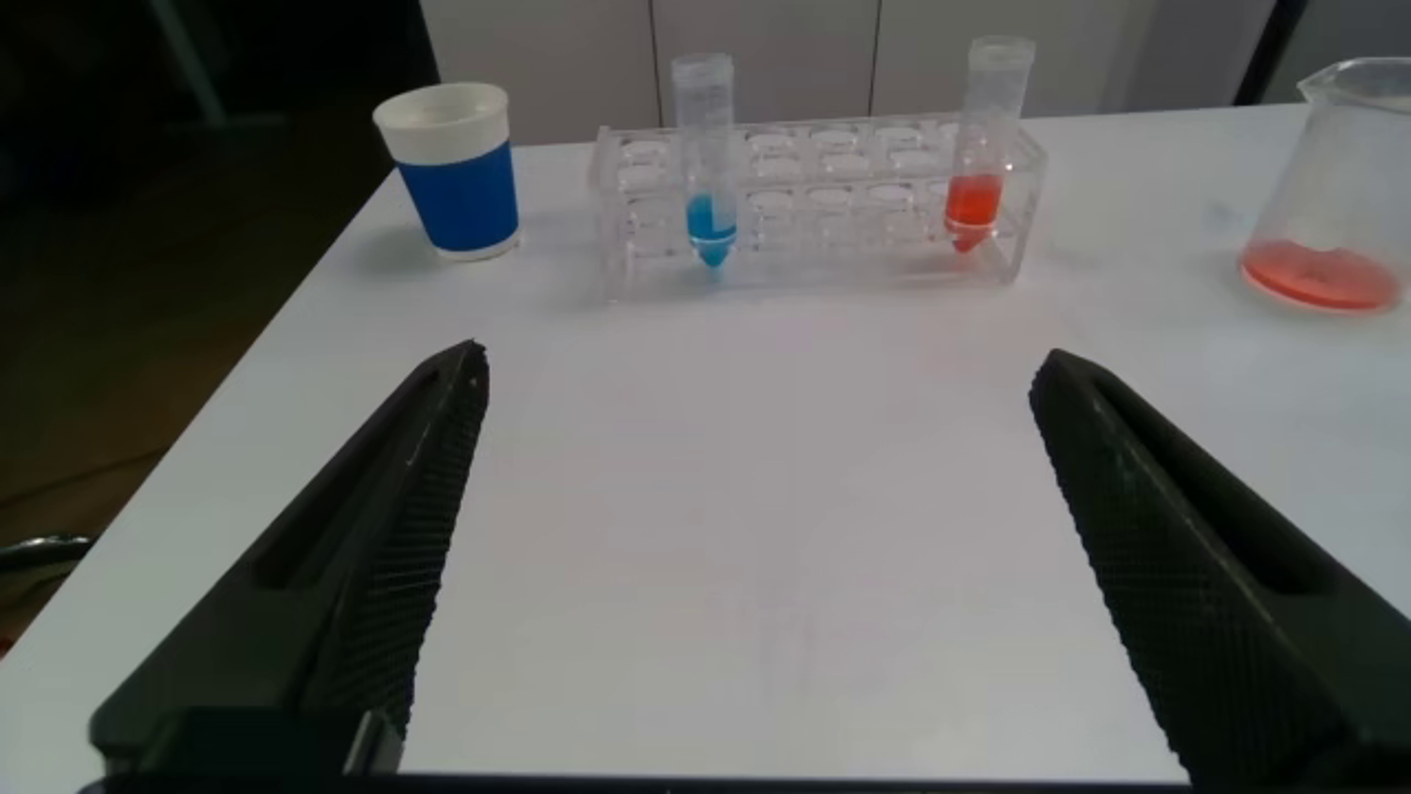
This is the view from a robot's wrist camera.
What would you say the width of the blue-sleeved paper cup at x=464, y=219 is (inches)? 2.5
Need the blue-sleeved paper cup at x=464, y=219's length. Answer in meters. 0.106
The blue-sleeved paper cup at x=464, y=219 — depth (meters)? 0.440
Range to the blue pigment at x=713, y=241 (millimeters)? 397
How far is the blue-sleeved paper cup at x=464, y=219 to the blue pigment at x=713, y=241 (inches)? 6.3
